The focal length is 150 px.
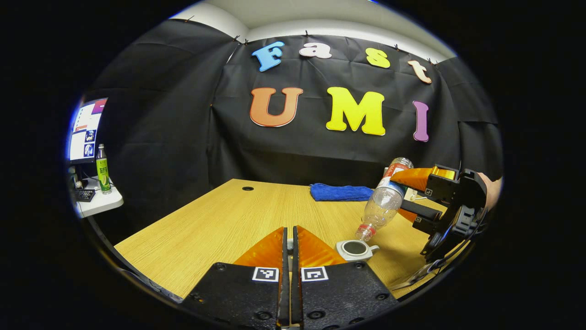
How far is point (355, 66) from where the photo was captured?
64.8 cm

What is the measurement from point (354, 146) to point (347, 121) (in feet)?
0.514

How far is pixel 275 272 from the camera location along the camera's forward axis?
0.206 feet

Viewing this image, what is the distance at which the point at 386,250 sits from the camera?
0.746 ft

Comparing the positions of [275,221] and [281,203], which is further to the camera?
[281,203]

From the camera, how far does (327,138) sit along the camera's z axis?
71.9 centimetres

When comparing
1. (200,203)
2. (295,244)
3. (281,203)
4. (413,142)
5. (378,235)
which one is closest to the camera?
(295,244)

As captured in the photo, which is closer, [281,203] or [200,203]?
[200,203]

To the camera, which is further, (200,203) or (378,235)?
(200,203)

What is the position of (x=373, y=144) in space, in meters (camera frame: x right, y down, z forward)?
(0.433, -0.149, 0.681)

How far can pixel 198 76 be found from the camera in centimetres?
56.8

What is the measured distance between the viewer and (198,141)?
0.708 m

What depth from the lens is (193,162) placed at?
27.48 inches

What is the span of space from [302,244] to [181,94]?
2.936ft

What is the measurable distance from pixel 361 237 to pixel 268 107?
0.799 meters

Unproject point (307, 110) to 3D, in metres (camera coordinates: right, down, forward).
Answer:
(0.087, -0.355, 0.722)

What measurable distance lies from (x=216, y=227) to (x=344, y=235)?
1.021 ft

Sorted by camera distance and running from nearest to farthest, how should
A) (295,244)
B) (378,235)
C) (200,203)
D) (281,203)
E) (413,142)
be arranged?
1. (295,244)
2. (378,235)
3. (200,203)
4. (281,203)
5. (413,142)

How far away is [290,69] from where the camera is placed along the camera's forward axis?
0.727 m

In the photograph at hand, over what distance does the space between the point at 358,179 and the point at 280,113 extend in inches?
23.00

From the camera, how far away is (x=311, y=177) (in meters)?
0.756

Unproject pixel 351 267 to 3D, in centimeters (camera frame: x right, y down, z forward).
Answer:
(3.6, 6.7, 6.2)

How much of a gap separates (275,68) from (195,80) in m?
0.513
